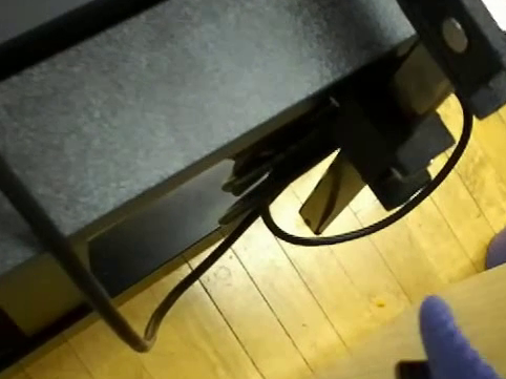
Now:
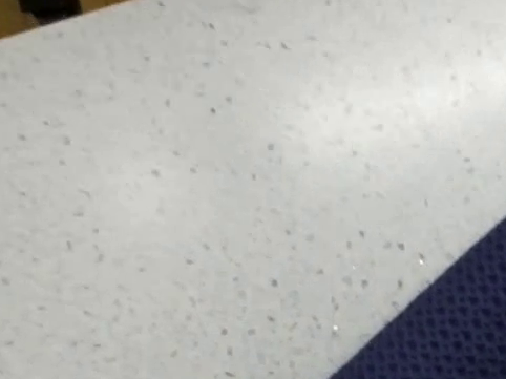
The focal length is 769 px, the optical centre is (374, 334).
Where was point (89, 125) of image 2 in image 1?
out of view
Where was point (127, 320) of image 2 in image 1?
out of view
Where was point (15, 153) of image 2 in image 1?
out of view
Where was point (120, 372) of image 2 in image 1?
out of view
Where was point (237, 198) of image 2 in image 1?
out of view
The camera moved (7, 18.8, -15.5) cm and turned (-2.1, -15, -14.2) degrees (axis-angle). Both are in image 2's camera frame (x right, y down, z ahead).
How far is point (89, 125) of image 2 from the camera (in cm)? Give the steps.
Match in image 1: out of view, so can't triangulate
Depth by eye ≈ 28.4 cm
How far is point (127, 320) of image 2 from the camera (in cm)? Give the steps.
Match in image 1: out of view, so can't triangulate
Depth by eye ≈ 28.5 cm
